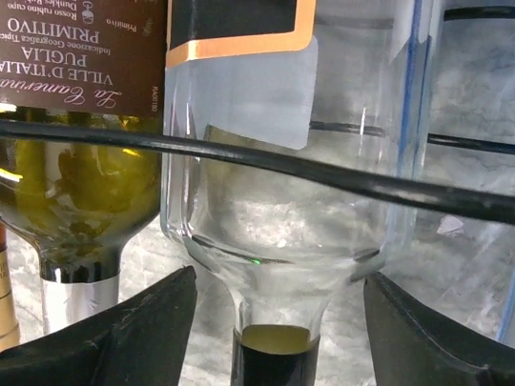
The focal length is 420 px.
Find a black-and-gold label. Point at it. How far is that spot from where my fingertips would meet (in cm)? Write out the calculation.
Where the fingertips would meet: at (277, 278), depth ≈ 14.9 cm
Black-and-gold label: at (216, 28), depth ≈ 9.0 cm
Ahead = object depth - fingertip depth = 9.0 - 14.9 = -5.9 cm
Right of the fingertips ≈ -1.1 cm
Down from the fingertips ≈ -6.2 cm
Total distance = sqrt(ahead^2 + right^2 + down^2) = sqrt((-5.9)^2 + (-1.1)^2 + (-6.2)^2) = 8.6 cm
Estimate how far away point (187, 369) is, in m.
0.235
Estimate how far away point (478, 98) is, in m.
0.150
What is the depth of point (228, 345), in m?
0.220
